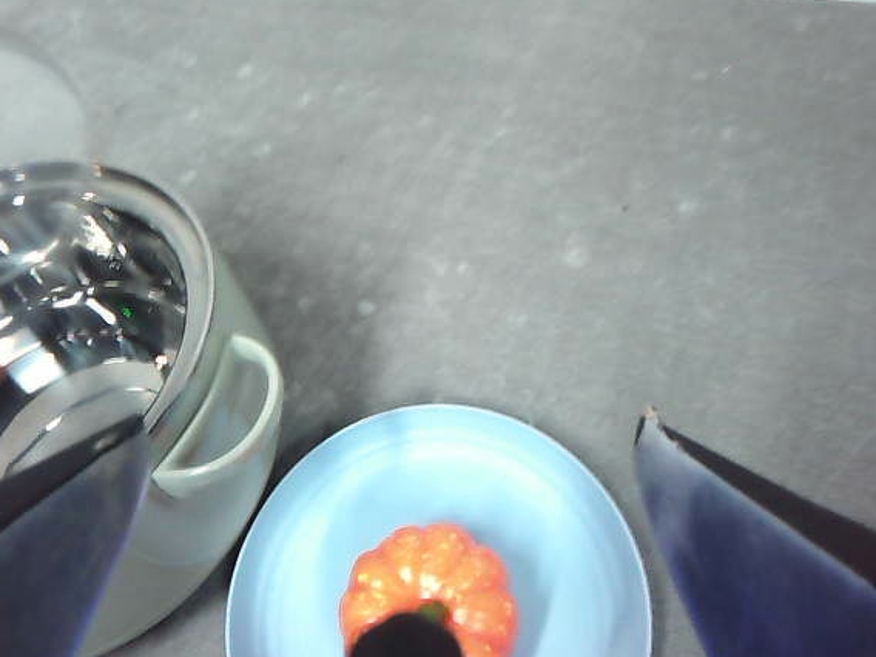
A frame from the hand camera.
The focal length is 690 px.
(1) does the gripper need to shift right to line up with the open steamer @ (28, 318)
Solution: No.
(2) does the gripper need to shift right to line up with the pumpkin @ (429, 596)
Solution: Yes.
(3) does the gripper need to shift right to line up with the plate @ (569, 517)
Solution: Yes.
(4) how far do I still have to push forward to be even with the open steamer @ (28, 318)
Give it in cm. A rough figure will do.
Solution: 28 cm.
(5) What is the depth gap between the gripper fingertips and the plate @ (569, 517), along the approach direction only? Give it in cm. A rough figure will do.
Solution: 18 cm.
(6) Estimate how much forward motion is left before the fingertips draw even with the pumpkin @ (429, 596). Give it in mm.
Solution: 118 mm.
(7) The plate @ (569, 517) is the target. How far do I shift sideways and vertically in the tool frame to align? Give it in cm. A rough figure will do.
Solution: 9 cm right and 16 cm down.
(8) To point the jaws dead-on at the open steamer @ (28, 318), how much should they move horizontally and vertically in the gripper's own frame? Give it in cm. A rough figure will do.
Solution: 22 cm left and 9 cm down.
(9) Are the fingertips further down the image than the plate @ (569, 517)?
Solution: No.
